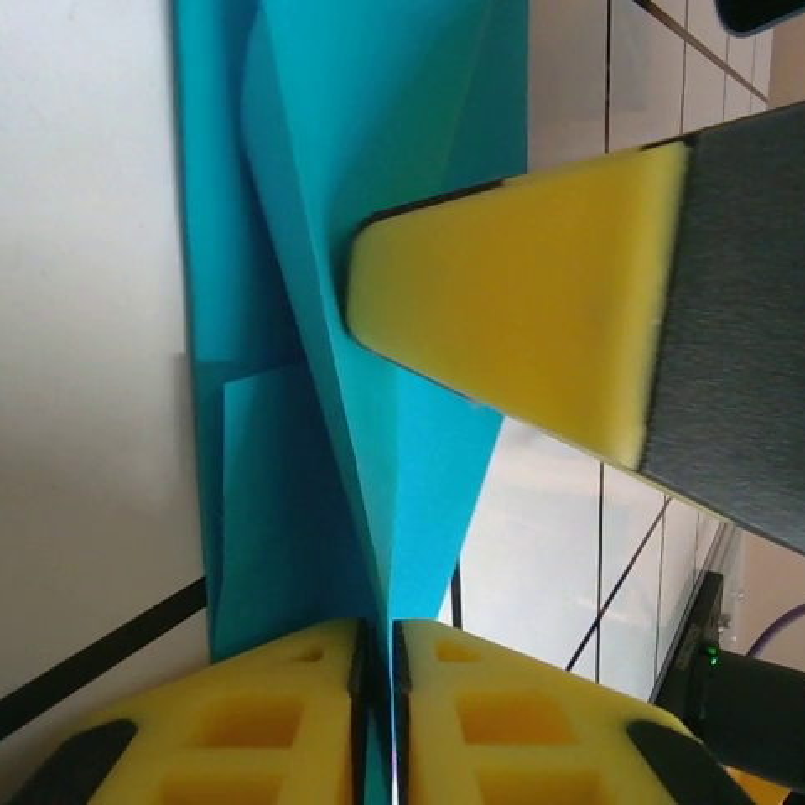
Lining the jaws up with the paper at <341, 252> requires a translation of 1 cm left and 5 cm up.
The paper at <341, 252> lies ahead of the gripper tips, along the gripper axis, by 2 cm.
